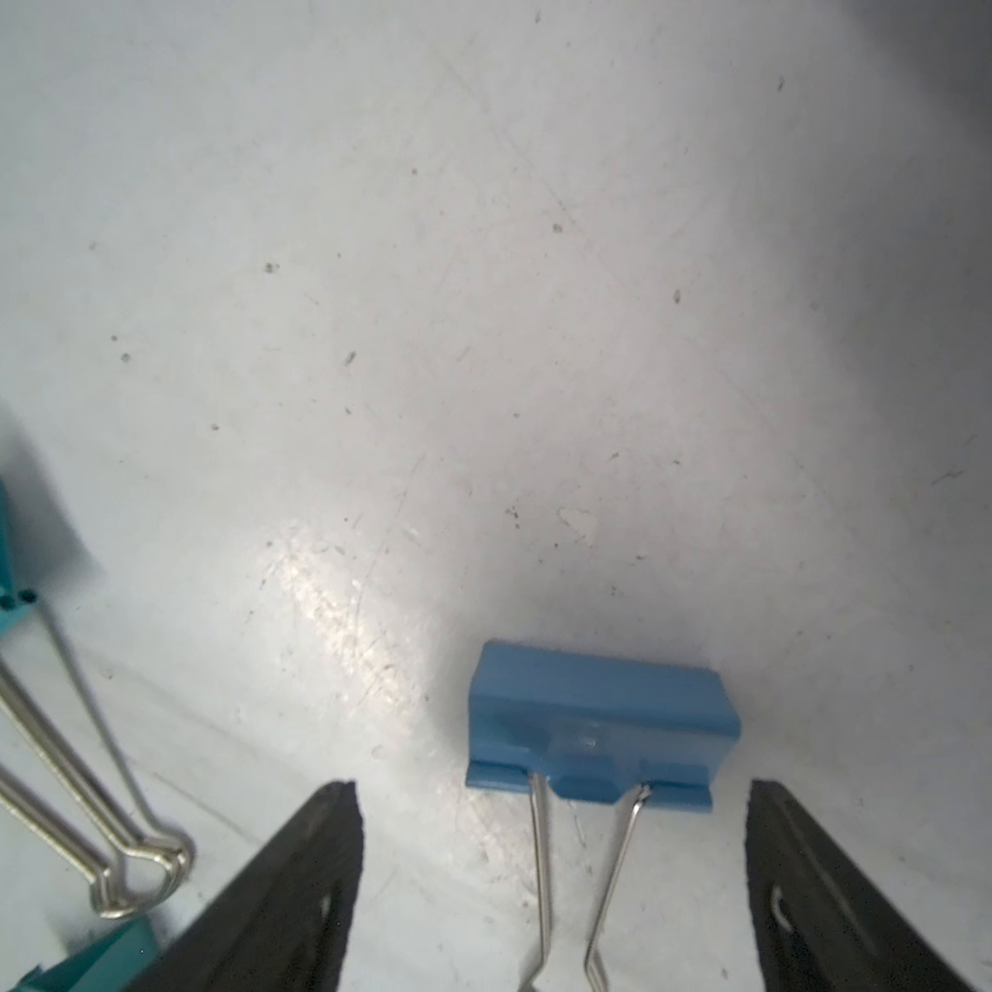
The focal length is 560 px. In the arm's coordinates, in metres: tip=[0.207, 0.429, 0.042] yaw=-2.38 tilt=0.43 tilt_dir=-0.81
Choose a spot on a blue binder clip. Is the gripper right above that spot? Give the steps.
Blue binder clip: pixel (598, 727)
Going straight down, the gripper lands at: (556, 768)
Gap right in the image ≈ 0.008 m
Gap up in the image ≈ 0.009 m
Image right, in the arm's axes = (cos(yaw), sin(yaw)) = (cos(-2.38), sin(-2.38)) = (-0.724, -0.690)
Image up, in the arm's axes = (-sin(yaw), cos(yaw)) = (0.690, -0.724)
Move = gap right × image right + gap up × image up = 0.008 × (-0.724, -0.690) + 0.009 × (0.690, -0.724) = (0.000, -0.012) m
New position = tip + move = (0.207, 0.429) + (0.000, -0.012) = (0.207, 0.417) m
Distance to move = √(0.000² + (-0.012)²) = 0.012 m
Lined up (within 0.02 m)? 0.012 < 0.02, so yes
